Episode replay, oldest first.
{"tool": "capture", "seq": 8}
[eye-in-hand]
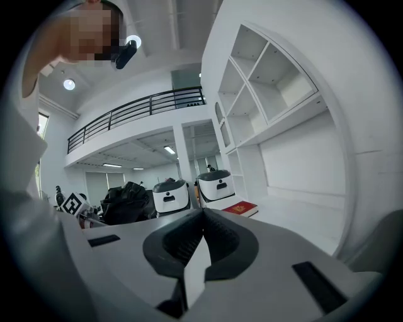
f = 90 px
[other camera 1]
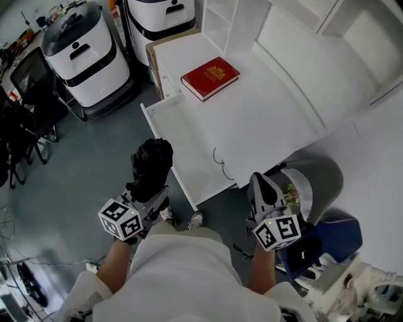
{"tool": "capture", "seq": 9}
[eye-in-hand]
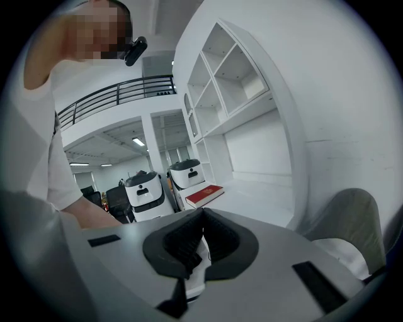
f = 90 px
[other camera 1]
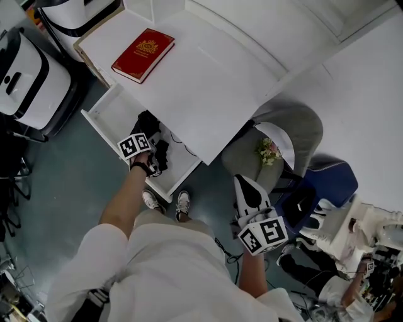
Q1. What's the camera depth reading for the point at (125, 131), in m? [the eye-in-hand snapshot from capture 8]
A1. About 2.09 m

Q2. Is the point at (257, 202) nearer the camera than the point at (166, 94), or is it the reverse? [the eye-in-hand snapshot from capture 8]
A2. The point at (257, 202)

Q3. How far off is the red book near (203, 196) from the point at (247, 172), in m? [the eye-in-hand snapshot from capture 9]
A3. About 0.46 m

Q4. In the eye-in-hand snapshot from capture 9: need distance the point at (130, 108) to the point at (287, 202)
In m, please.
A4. About 2.90 m

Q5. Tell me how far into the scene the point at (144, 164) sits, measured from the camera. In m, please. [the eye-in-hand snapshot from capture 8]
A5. About 5.19 m

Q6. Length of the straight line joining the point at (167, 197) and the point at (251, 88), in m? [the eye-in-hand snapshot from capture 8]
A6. About 1.46 m

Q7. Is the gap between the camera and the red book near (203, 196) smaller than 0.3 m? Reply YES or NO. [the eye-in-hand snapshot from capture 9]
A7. NO

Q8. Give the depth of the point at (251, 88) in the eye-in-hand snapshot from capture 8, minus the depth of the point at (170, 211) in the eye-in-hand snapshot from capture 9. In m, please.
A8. -0.94 m

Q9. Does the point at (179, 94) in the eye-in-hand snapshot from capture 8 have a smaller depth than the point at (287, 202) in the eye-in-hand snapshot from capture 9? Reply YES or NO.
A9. NO

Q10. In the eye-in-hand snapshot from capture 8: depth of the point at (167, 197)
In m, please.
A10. About 1.24 m

